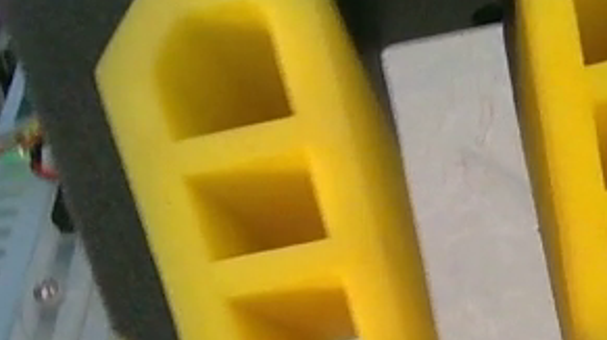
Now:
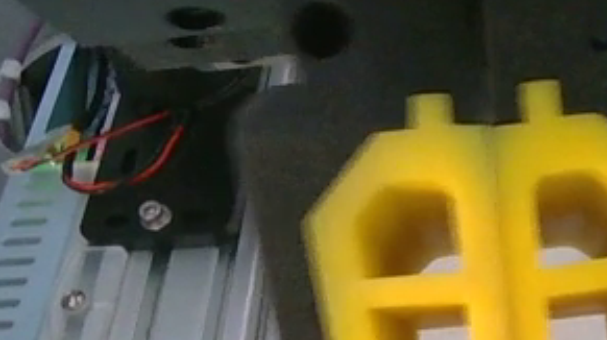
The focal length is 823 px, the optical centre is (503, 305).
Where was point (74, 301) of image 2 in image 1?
[46, 292]
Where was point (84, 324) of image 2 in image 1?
[57, 315]
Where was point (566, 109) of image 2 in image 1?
moved
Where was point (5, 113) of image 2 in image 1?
out of view
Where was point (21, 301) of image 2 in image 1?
out of view
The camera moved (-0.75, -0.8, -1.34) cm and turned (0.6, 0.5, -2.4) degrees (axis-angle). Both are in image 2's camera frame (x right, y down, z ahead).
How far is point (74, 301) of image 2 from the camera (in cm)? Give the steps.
Match in image 1: (46, 292)
Lens distortion: small
Corrected for the turn = (46, 292) rotated by (-0.6, -0.5, 2.4) degrees = (37, 281)
Disparity in x = 37 - 74 = -37 px
Pixels from centre = 37 - 503 = -466 px
Depth = (focal length · move right - pixels from centre · move ahead) / disparity = (823 · (-0.75) - (-466) · (-1.34)) / (-37) = (-617.25 - 624.44) / (-37) = -1241.69 / (-37) = 33.6 cm
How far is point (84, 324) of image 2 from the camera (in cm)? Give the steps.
Match in image 1: (57, 315)
Lens distortion: small
Corrected for the turn = (57, 315) rotated by (-0.6, -0.5, 2.4) degrees = (47, 305)
Disparity in x = 47 - 84 = -37 px
Pixels from centre = 47 - 503 = -456 px
Depth = (focal length · move right - pixels from centre · move ahead) / disparity = (823 · (-0.75) - (-456) · (-1.34)) / (-37) = (-617.25 - 611.04) / (-37) = -1228.29 / (-37) = 33.2 cm
